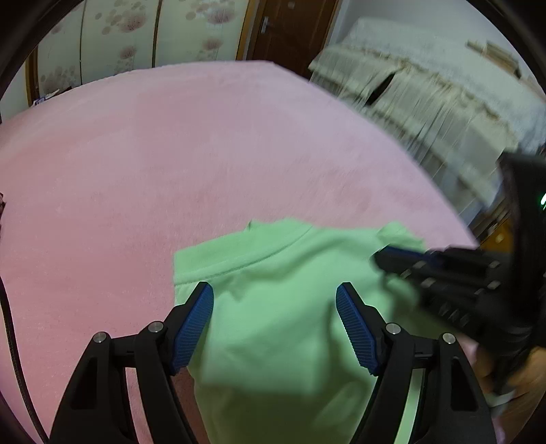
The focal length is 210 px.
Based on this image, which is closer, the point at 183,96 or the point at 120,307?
the point at 120,307

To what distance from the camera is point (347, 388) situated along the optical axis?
10.4 centimetres

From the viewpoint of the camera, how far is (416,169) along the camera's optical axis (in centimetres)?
36.5

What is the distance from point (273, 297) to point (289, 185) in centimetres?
14.7

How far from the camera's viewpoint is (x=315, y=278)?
14.6 centimetres

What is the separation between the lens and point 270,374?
0.106 m

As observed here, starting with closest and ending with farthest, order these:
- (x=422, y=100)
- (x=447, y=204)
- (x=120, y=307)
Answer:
(x=120, y=307)
(x=447, y=204)
(x=422, y=100)

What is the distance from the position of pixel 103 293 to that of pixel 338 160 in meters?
0.340

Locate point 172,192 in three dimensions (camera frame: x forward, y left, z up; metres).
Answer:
(0.205, 0.108, 0.041)

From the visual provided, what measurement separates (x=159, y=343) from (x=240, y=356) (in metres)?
0.059

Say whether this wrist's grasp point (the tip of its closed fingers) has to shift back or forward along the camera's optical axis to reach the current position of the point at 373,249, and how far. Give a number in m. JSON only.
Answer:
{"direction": "forward", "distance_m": 0.041}

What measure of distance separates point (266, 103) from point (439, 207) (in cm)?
43.4

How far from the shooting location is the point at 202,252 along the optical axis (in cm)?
14.2

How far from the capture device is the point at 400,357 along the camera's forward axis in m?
0.054

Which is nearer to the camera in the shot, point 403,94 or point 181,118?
point 181,118

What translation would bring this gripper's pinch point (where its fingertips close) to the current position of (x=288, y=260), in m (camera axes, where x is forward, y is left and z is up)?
(0.016, -0.011, 0.014)

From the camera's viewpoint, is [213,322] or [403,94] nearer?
[213,322]

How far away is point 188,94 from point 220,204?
1.448 ft

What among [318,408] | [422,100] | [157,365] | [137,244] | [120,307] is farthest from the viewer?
[422,100]

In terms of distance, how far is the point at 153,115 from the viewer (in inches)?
13.19

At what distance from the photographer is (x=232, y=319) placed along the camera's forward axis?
118 mm

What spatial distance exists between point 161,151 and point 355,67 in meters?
1.453

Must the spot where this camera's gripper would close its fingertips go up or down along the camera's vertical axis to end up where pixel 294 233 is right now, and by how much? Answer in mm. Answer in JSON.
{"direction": "up", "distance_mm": 33}

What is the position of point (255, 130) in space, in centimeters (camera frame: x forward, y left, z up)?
(32.6, 3.0, 16.8)

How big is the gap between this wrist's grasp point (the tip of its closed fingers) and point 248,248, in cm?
3.3

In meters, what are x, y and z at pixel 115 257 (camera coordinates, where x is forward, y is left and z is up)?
(0.146, 0.137, -0.022)

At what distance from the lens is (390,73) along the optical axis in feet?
2.636
